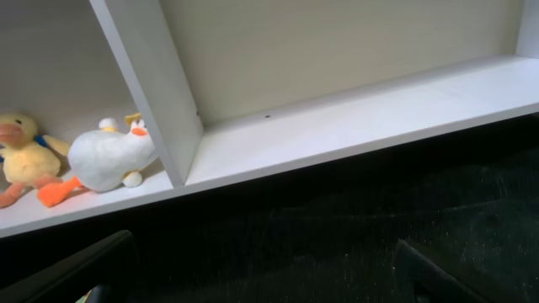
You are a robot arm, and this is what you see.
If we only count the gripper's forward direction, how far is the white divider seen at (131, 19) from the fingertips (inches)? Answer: The forward offset of the white divider seen at (131, 19) from the gripper's fingertips along the tool axis is 9.2 inches.
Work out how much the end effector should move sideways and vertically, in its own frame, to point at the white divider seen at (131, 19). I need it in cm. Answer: To line the gripper up with the white divider seen at (131, 19) in its own frame, it should move 14.3 centimeters to the left and 6.2 centimeters up.
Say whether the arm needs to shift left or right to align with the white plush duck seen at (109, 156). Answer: To grasp the white plush duck seen at (109, 156), the jaws have to slide left.
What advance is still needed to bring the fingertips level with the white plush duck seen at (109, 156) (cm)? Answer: The axial distance from the jaws to the white plush duck seen at (109, 156) is 20.5 centimeters.
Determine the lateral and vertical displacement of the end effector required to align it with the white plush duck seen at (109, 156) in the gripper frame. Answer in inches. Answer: Aligning the claw with the white plush duck seen at (109, 156) in the gripper's frame takes 7.5 inches to the left and 3.2 inches down.
